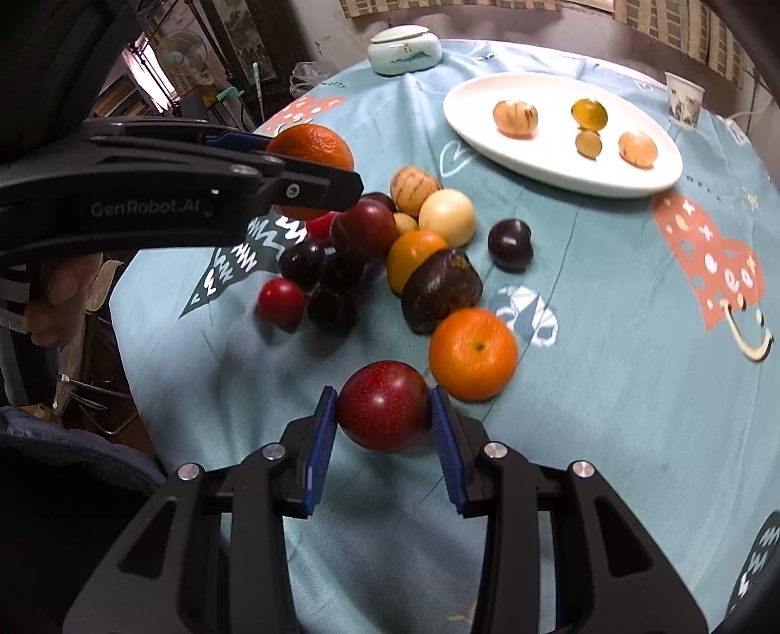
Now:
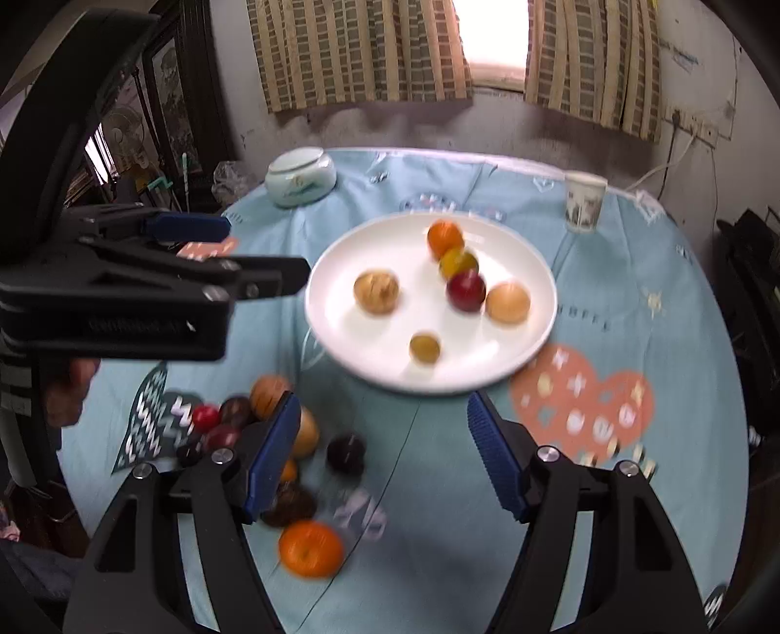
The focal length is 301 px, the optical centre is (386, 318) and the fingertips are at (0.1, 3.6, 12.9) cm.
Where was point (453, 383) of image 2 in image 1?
[615, 182]
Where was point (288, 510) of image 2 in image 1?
[458, 283]
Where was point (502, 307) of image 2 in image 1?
[634, 147]
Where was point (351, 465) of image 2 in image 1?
[520, 250]
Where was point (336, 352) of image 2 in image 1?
[492, 146]
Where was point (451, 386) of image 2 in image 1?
[613, 189]
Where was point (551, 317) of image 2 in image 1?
[679, 164]
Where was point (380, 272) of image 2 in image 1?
[519, 101]
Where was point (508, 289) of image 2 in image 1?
[637, 135]
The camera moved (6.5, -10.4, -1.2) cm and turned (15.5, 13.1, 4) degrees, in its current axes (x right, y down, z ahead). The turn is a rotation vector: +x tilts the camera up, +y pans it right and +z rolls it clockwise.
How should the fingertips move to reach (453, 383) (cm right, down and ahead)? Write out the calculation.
Same point in image 1: (615, 182)
Lens distortion: too large to triangulate
Depth ≈ 21.2 cm
Right of the camera ≈ 4.9 cm
Down from the camera ≈ 4.7 cm
From the fingertips = (right, down, depth) - fingertips = (4.9, 4.7, 21.2) - (0.1, 3.6, 12.9) = (4.8, 1.1, 8.3) cm
Would closing now pinch that exact spot? no
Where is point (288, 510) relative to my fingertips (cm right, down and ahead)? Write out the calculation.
Same point in image 1: (458, 283)
Lens distortion: too large to triangulate
Depth ≈ 16.0 cm
Right of the camera ≈ -6.4 cm
Down from the camera ≈ 12.6 cm
From the fingertips = (right, down, depth) - fingertips = (-6.4, 12.6, 16.0) - (0.1, 3.6, 12.9) = (-6.5, 9.0, 3.1) cm
Would closing now pinch that exact spot? no
